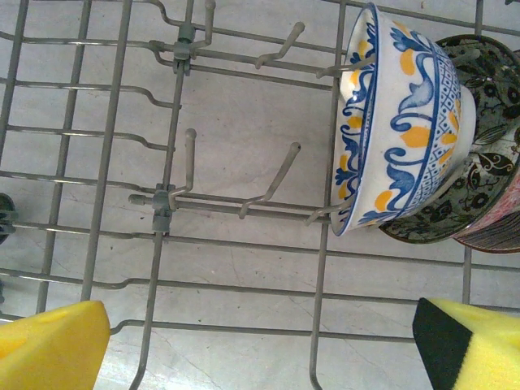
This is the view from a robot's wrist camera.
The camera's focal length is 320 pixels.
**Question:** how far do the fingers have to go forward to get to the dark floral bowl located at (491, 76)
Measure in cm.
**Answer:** 12.7 centimetres

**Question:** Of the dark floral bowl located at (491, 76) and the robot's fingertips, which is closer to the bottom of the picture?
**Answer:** the robot's fingertips

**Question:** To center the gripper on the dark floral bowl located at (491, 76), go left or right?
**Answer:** right

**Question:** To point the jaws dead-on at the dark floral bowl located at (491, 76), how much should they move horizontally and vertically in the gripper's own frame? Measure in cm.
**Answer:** right by 13.4 centimetres, up by 5.4 centimetres

